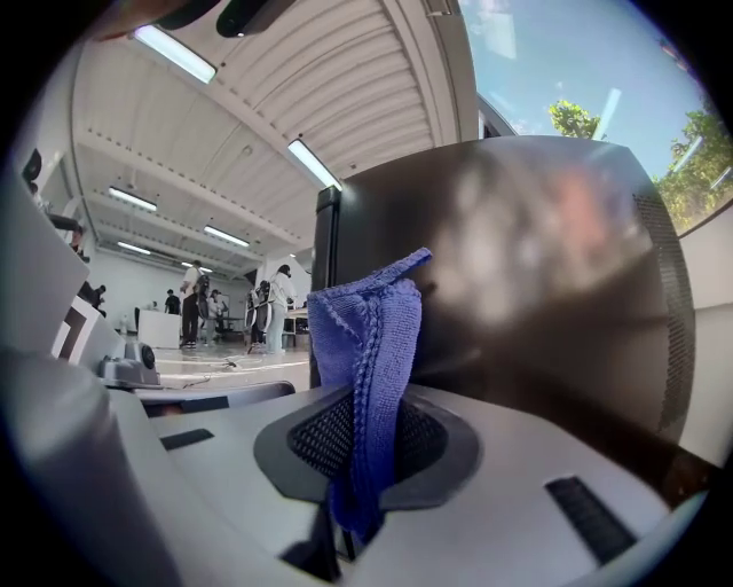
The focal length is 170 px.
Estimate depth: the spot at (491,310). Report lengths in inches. Approx. 3.5 in
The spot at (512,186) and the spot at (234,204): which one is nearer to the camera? The spot at (512,186)
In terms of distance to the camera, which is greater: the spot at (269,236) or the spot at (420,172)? The spot at (269,236)
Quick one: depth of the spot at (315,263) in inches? Approx. 6.1 in
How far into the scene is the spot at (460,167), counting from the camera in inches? Approx. 4.3 in
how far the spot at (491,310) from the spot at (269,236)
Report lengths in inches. Approx. 213.1 in
